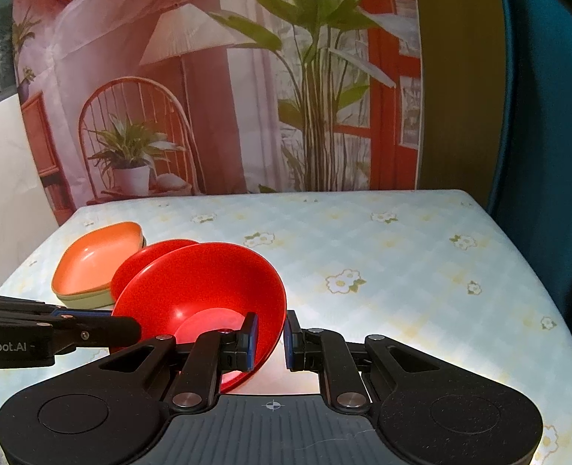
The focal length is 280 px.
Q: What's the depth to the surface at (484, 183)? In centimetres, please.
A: Close to 56.8 cm.
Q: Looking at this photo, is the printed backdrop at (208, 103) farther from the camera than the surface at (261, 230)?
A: yes
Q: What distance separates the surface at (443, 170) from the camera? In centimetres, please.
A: It's 54.0 cm away.
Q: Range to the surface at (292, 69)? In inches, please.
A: About 19.2 in.
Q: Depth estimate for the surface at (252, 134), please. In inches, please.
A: Somewhere near 22.9 in.
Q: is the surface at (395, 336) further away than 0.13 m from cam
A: yes
